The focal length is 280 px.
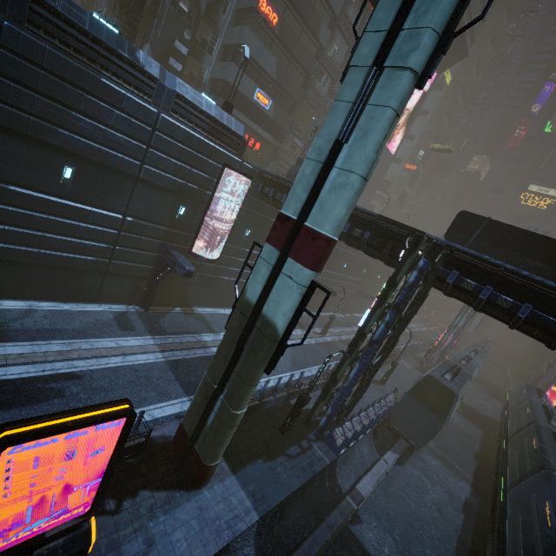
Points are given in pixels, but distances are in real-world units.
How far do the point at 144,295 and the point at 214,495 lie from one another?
13.0 m

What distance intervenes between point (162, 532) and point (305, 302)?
8.37 m

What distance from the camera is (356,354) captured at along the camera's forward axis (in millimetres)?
15711

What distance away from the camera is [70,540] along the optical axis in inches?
271

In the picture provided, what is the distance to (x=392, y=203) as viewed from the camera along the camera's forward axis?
251 feet

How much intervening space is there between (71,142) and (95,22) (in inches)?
207

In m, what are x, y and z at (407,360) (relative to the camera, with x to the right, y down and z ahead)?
(16.96, 10.72, 36.31)

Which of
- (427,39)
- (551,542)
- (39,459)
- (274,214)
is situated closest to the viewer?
(427,39)

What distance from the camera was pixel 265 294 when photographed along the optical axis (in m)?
8.86

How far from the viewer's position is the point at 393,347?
51.6 feet

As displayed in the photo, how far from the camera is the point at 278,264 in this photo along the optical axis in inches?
338

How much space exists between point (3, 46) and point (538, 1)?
119 meters

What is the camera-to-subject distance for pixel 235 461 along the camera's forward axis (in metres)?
11.9

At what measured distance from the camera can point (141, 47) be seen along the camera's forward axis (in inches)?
893

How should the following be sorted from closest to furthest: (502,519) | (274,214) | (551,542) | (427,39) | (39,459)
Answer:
1. (427,39)
2. (39,459)
3. (551,542)
4. (502,519)
5. (274,214)

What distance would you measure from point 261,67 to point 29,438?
31.9 metres

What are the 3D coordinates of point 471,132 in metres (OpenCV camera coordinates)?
(54.54, -41.06, 78.44)

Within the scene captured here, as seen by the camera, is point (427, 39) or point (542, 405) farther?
point (542, 405)

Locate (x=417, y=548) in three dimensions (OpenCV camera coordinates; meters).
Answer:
(6.68, 12.96, 13.31)

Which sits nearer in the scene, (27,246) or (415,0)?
(415,0)

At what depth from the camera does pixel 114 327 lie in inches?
637

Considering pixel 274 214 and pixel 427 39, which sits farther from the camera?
pixel 274 214

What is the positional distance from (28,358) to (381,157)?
53282 mm
